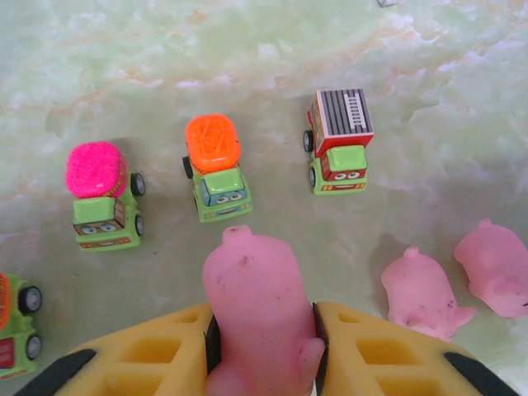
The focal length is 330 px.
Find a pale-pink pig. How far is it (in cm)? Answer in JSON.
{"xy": [252, 289], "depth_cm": 7.8}
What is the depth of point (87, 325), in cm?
16.3
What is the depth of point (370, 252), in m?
0.181
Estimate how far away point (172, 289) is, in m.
0.170
